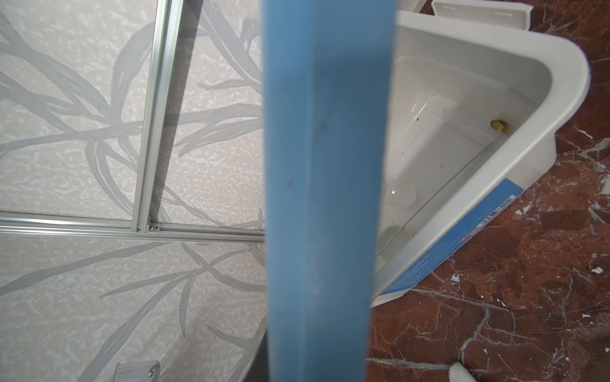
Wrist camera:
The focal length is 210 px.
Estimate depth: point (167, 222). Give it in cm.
58.6

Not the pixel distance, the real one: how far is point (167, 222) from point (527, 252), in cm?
71.7

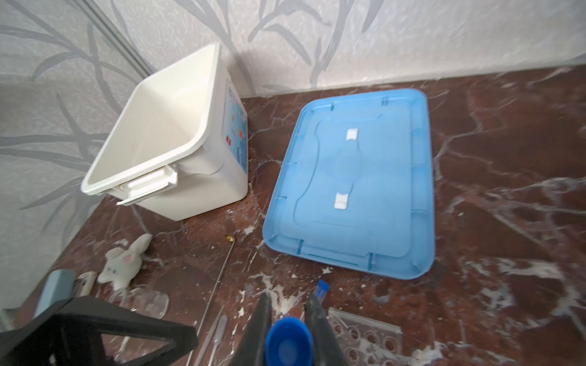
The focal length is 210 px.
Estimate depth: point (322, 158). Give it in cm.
40.3

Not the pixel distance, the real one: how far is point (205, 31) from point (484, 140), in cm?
65.8

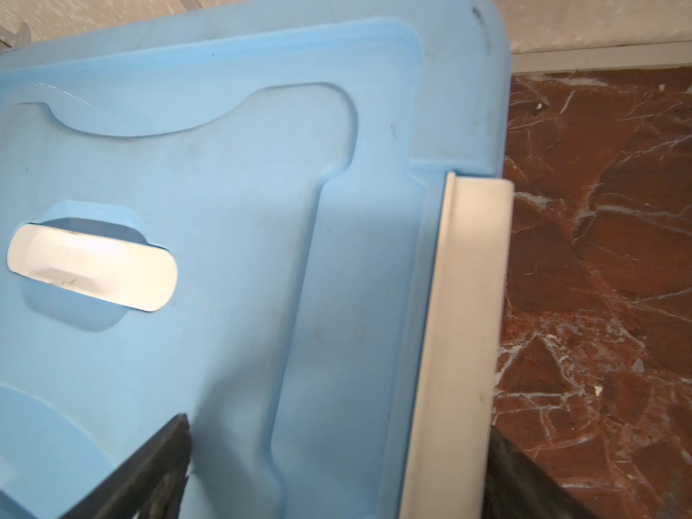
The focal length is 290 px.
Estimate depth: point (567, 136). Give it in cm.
25.9

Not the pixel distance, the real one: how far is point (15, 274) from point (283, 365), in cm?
15.6

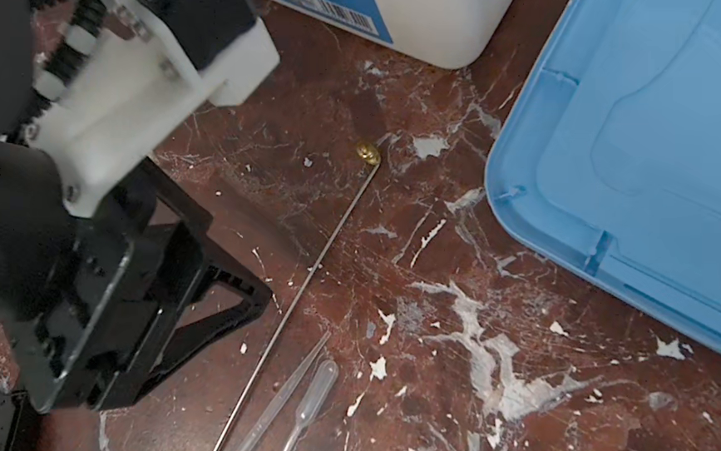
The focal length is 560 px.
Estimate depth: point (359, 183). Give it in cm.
34.6

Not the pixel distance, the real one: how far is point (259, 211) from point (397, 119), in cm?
10.4

